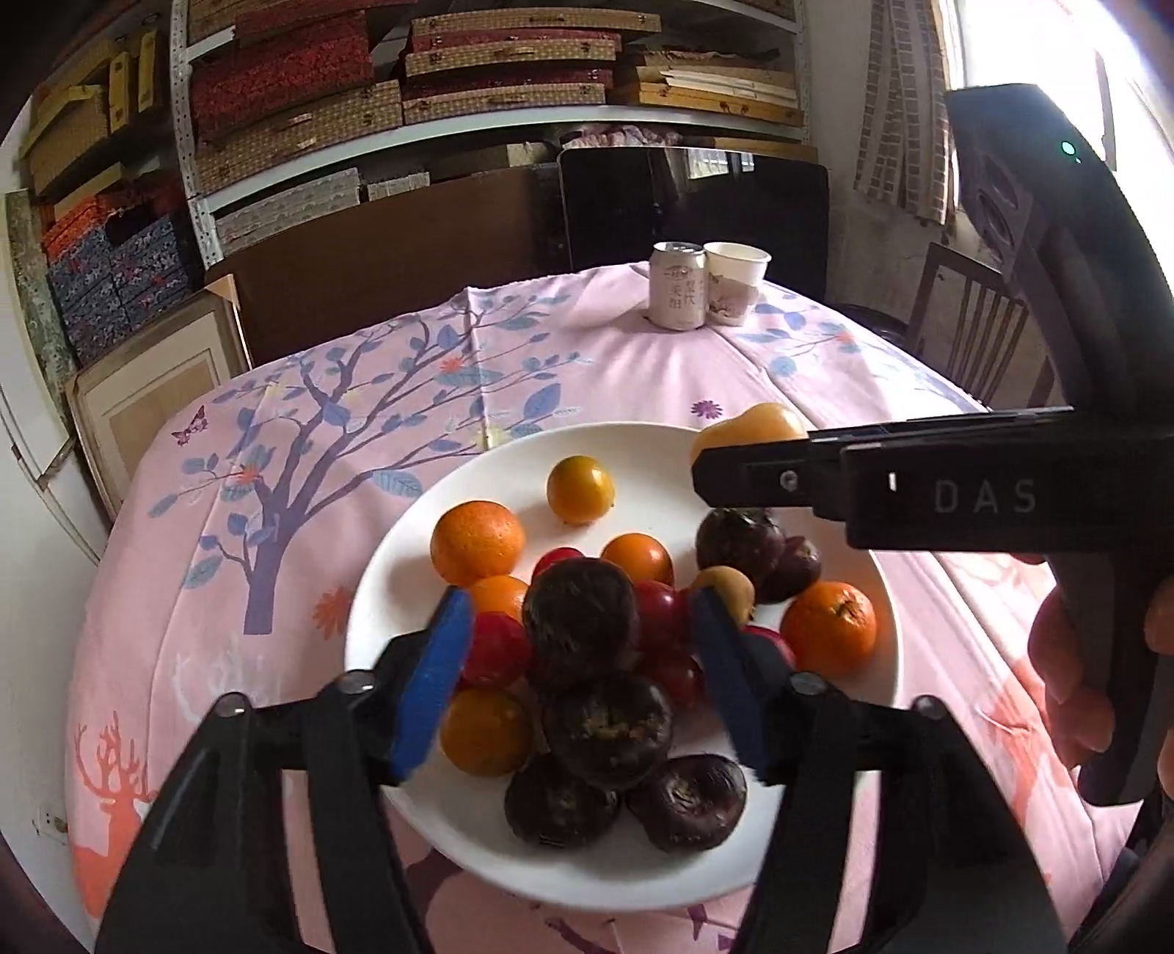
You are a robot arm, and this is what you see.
Operator: Does a band rising from the image's bottom edge touch the can at x=679, y=263 before it touches the smooth yellow-orange fruit at x=580, y=492?
Robot: No
Operator: Which direction, right or left from the camera's perspective, does the red tomato at x=499, y=650 travel if someone pushes it directly away from the can at x=679, y=263?
Robot: Left
